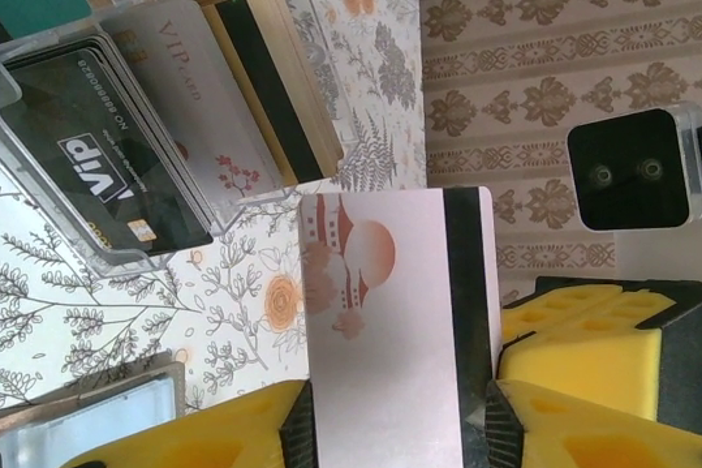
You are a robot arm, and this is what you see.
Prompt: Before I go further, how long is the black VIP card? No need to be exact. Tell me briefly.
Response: 90 millimetres.

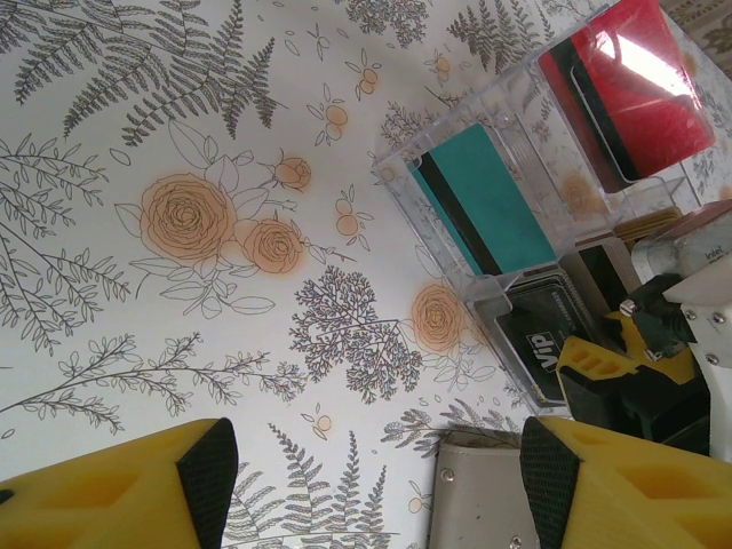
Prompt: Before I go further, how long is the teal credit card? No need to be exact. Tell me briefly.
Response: 78 millimetres.

